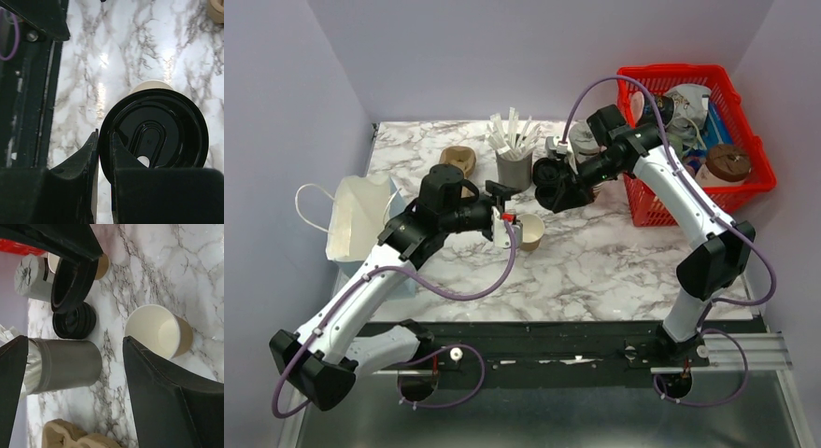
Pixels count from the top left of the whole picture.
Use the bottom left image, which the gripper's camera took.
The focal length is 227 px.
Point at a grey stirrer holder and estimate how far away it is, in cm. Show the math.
Location: (66, 363)
Opposite edges: (64, 340), (67, 388)
Size in the image = sqrt((67 - 64)**2 + (388 - 340)**2) = 48 px
Physical size ~ 9.7 cm
Distance from the camera = focal length * physical size / size in the image = 227 * 9.7 / 48 = 45.9 cm
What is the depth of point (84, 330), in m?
0.495
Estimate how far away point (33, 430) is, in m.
0.649
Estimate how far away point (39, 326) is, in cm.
68.7
